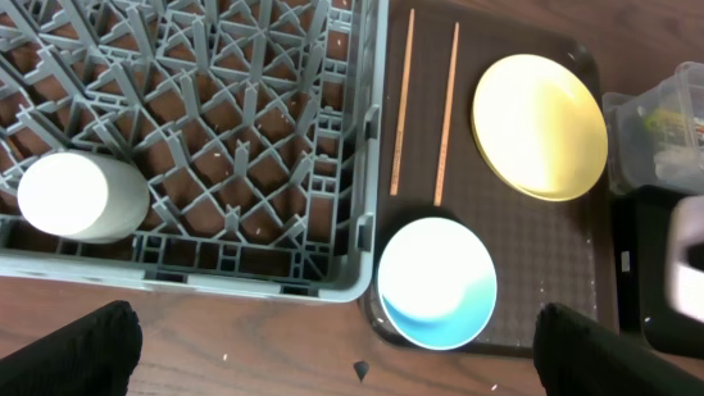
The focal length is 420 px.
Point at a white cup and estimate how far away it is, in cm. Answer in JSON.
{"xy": [66, 196], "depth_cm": 28.2}
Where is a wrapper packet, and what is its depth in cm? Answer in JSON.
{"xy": [690, 130], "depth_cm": 43.6}
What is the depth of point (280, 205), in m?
0.409
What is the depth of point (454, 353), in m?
0.422
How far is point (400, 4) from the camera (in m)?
0.508
